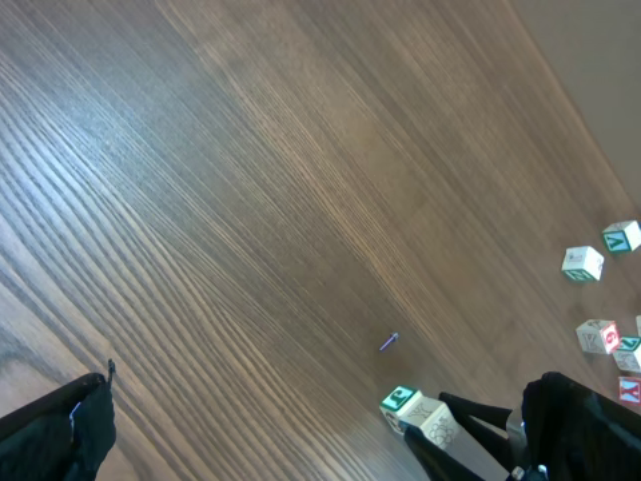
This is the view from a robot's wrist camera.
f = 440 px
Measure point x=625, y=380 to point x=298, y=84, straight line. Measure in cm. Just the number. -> 51.9
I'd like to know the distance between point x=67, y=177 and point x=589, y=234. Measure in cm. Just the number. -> 56.5
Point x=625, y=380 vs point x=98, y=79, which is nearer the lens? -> point x=98, y=79
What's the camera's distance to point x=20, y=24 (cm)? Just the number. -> 30.2
